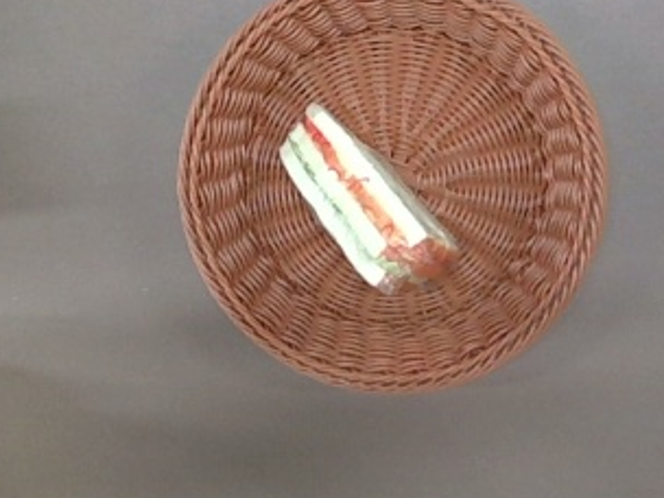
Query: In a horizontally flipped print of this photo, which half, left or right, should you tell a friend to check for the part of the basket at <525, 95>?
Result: left
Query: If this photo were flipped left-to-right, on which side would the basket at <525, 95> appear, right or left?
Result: left
